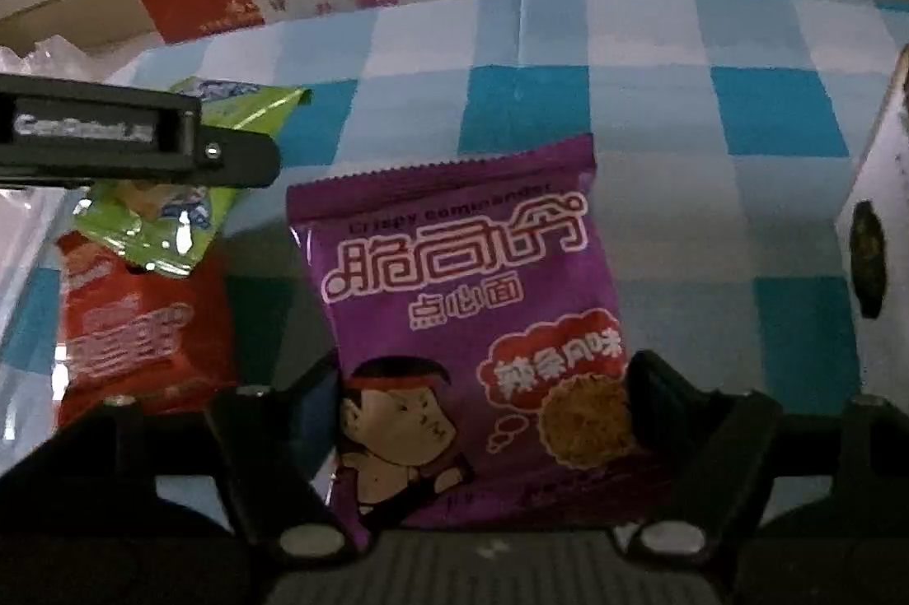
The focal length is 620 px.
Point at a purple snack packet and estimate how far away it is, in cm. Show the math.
Location: (465, 288)
Edge pixels: (342, 374), (620, 326)
Apparent size = sqrt((620 - 342)^2 + (374 - 326)^2) = 282 px
True size: about 5.9 cm
Depth = focal length * true size / apparent size = 620 * 5.9 / 282 = 13.0 cm
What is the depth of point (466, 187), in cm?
14.1
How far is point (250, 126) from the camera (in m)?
0.193
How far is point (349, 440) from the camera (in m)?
0.116
